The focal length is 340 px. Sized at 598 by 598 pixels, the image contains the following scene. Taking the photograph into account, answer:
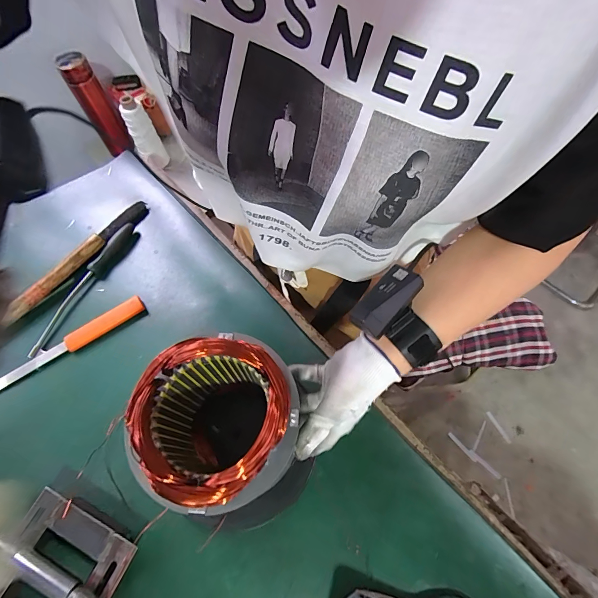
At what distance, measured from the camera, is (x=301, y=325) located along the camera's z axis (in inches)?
20.11

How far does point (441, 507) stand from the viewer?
39.4cm

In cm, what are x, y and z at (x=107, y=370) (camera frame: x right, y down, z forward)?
(-28.4, 10.5, 50.0)

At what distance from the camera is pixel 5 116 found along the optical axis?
0.738 ft

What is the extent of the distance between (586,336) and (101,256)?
1.68 metres

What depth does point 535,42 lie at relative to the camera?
5.95 inches

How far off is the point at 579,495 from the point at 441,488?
1.11 metres

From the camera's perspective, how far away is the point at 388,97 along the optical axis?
17.9 centimetres

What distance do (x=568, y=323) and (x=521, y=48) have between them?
155.5cm

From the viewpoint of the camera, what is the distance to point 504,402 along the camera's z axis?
121.6cm

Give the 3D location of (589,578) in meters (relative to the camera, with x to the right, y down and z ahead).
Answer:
(0.698, 0.672, 0.813)

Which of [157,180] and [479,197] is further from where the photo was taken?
[157,180]

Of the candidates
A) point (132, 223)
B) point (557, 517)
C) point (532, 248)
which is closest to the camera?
point (532, 248)

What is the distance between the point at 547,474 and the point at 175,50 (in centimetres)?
153.2

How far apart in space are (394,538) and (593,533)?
1168 mm

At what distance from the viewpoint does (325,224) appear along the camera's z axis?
24.2 cm

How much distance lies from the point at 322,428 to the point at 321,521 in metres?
0.16

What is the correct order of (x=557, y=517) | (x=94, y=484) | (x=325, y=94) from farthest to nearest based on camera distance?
(x=557, y=517)
(x=94, y=484)
(x=325, y=94)

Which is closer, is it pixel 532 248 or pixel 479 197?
pixel 479 197

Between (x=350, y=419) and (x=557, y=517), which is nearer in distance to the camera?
(x=350, y=419)

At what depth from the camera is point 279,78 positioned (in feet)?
0.61

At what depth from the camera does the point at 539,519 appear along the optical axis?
109.6 cm

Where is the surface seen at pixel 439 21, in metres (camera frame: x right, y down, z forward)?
(0.066, -0.129, 0.158)
